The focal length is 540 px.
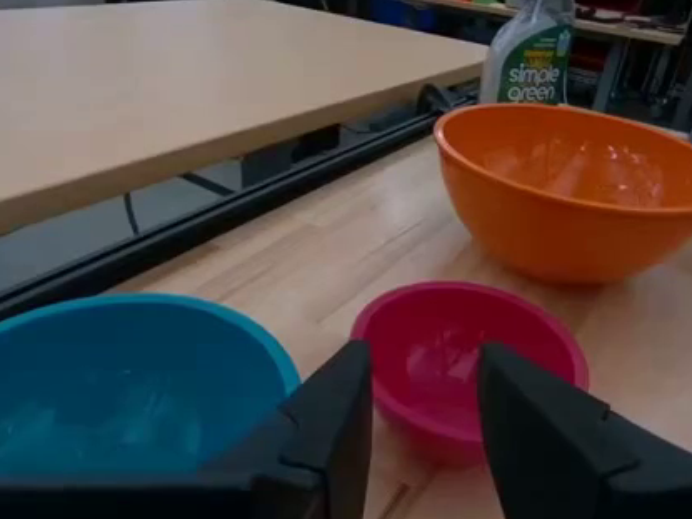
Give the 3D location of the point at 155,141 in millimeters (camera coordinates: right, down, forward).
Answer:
(-173, -108, 511)

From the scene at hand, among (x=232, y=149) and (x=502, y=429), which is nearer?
(x=502, y=429)

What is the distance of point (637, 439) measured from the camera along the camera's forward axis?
0.208 feet

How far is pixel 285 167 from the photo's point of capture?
569mm

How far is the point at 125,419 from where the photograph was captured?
26.3 centimetres

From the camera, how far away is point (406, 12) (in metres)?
3.016

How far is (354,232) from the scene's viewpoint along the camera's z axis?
18.34 inches

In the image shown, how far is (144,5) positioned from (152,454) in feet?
3.629

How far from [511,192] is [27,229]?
37.3cm

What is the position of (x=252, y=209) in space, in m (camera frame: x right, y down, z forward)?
(-0.079, -0.043, 0.475)

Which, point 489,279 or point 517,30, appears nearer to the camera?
point 489,279

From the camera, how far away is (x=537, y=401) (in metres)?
0.075

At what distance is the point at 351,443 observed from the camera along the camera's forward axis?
0.073m

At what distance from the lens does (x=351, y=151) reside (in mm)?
588

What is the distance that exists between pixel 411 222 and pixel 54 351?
0.312 meters

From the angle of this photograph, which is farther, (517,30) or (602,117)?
(517,30)

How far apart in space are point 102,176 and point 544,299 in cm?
36.2
